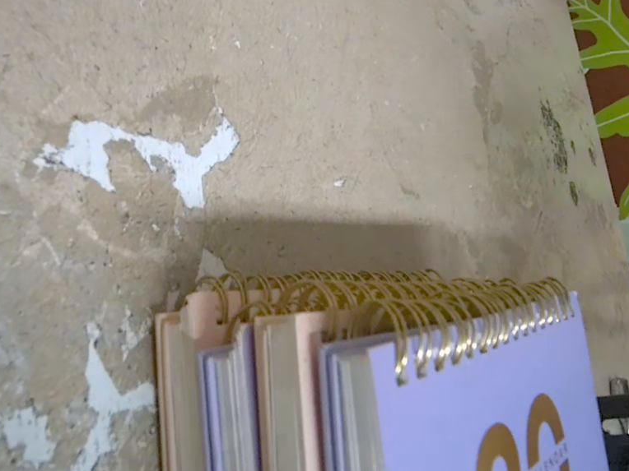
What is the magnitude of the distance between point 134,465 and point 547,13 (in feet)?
1.728

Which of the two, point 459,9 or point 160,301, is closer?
point 160,301

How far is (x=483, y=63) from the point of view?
0.356 meters

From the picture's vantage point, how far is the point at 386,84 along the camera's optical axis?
0.256m

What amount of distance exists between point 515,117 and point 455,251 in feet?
0.487

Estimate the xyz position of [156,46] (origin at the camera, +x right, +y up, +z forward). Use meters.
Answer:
(-0.046, 0.051, 0.150)

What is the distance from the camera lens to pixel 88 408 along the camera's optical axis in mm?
118

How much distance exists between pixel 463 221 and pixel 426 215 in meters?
0.036

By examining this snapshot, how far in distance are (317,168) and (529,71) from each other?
29.9 centimetres

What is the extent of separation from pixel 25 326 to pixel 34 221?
2.1cm

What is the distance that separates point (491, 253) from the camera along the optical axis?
313mm

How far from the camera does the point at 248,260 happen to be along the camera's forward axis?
16.7cm

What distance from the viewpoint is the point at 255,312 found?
0.135 metres

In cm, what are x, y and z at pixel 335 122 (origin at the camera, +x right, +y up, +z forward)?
(0.6, 4.2, 21.8)

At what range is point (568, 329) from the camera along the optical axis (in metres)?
0.211

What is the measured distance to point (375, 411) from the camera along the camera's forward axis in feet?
0.342

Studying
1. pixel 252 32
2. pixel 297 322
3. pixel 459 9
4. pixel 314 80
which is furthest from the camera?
pixel 459 9

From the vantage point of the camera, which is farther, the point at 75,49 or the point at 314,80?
the point at 314,80

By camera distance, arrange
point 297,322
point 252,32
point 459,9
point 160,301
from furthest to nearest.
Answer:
1. point 459,9
2. point 252,32
3. point 160,301
4. point 297,322

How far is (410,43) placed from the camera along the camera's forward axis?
28.2cm

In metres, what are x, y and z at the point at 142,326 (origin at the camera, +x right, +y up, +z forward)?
(-0.043, -0.021, 0.133)

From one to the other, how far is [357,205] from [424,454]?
4.58 inches

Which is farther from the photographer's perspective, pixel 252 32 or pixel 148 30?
pixel 252 32
